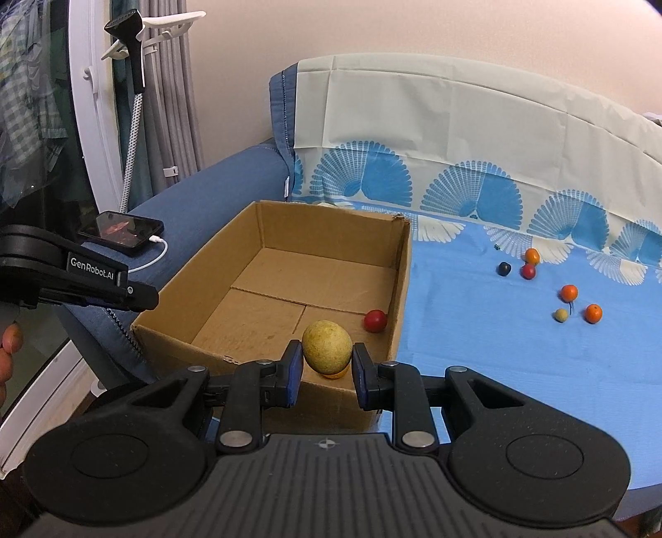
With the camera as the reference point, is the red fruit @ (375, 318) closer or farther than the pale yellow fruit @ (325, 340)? Farther
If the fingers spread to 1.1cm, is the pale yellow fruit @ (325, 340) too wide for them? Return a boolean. True
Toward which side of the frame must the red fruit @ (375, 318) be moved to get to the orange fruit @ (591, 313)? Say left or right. Right
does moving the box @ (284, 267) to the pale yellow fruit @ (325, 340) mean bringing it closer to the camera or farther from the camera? Closer
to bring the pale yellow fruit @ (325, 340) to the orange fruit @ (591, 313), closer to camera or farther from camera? Farther
